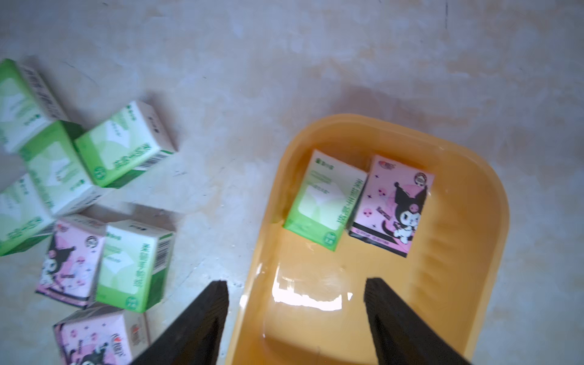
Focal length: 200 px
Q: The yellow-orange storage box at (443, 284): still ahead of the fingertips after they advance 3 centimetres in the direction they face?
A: Yes.
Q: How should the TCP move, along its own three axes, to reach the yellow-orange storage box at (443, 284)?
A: Right by 0.131 metres, down by 0.068 metres, forward by 0.060 metres.
